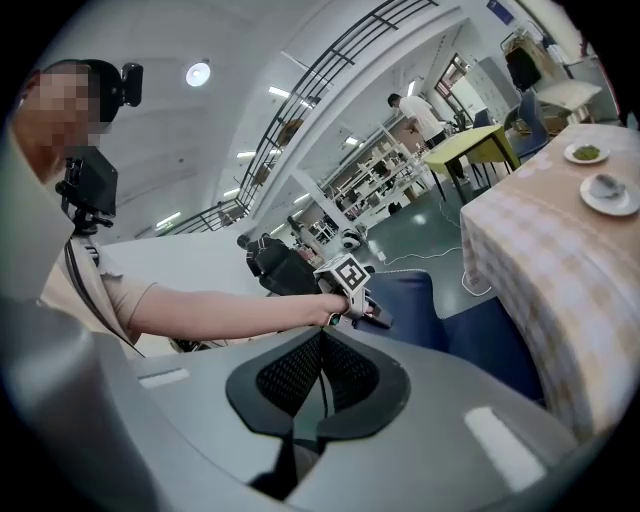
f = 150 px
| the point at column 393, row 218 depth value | 3.184 m |
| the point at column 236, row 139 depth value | 3.938 m |
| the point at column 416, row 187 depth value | 3.509 m |
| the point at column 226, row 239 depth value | 2.586 m |
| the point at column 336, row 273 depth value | 0.272 m |
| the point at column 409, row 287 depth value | 0.424 m |
